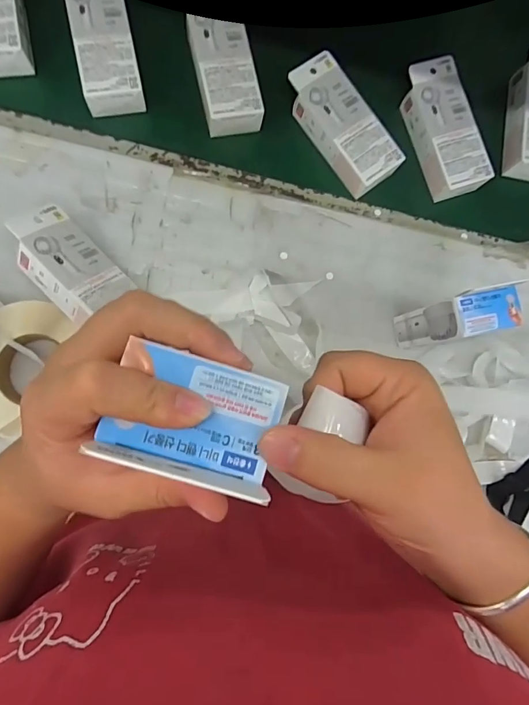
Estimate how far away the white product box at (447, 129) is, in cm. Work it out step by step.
Endpoints: (419, 62), (467, 193)
True size ≈ 19.2 cm
Size in pixels = √((467 − 419)² + (193 − 62)²) = 140 px
Focal length ≈ 430 px
Depth = focal length × true size ÷ size in pixels = 430 × 19.2 ÷ 140 = 59.0 cm
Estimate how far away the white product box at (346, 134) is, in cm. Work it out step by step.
Endpoints: (297, 66), (381, 181)
True size ≈ 18.9 cm
Size in pixels = √((381 − 297)² + (181 − 66)²) = 142 px
Depth = focal length × true size ÷ size in pixels = 430 × 18.9 ÷ 142 = 57.2 cm
